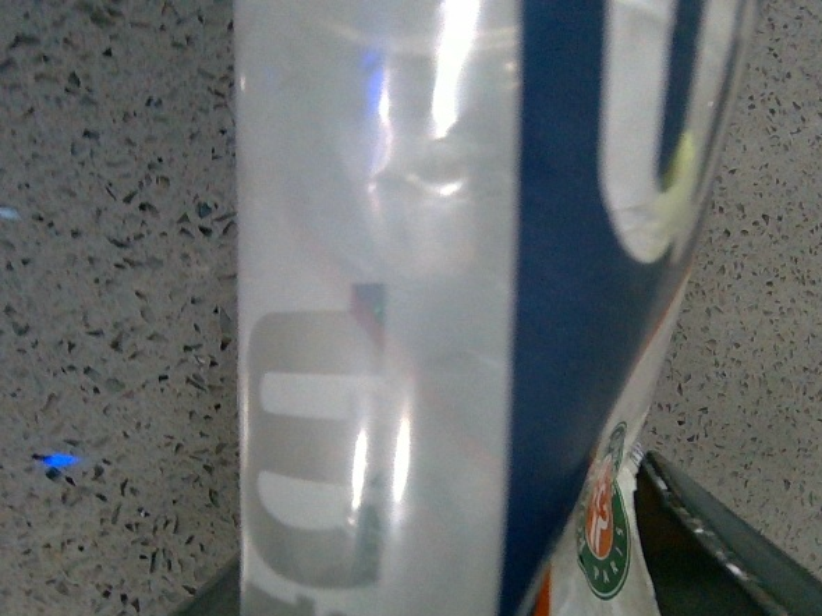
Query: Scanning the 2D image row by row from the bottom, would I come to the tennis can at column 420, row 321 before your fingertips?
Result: no
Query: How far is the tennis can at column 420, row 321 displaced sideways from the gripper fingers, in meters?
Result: left: 0.011 m
